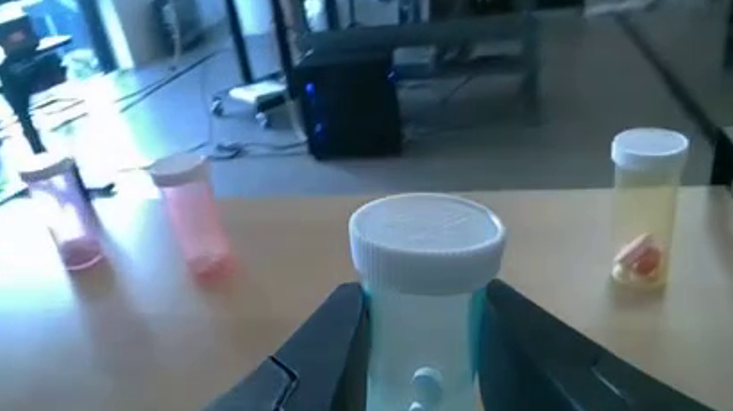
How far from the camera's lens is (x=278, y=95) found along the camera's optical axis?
141.52 inches

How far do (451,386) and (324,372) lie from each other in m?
0.043

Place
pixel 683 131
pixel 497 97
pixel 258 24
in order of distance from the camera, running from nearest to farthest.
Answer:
pixel 683 131 < pixel 497 97 < pixel 258 24

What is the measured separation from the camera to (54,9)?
434.1 cm

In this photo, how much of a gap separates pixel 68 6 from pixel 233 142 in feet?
7.466

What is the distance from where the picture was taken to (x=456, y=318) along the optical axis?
0.099 metres

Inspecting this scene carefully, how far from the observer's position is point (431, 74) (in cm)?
325.1

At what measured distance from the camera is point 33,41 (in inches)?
106.34

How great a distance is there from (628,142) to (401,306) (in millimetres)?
159

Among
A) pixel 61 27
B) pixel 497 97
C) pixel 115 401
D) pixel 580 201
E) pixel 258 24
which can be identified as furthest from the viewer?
pixel 61 27

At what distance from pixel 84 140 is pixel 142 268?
3730 millimetres

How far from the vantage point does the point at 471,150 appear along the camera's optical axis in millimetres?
2795

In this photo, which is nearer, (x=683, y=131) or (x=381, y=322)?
(x=381, y=322)

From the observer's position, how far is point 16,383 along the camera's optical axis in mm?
245

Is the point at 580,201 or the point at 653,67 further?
the point at 653,67

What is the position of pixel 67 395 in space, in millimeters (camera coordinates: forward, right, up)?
(234, -122, -77)

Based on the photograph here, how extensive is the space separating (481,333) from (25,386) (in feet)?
0.742

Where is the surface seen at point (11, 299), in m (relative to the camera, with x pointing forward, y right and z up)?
(0.306, -0.188, -0.050)

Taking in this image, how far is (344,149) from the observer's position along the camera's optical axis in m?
2.913

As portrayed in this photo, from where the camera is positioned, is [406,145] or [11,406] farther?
[406,145]

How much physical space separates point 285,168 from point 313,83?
440 millimetres

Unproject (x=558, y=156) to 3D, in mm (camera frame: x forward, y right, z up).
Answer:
(2621, 872, 223)

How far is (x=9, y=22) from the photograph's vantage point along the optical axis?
2642 mm
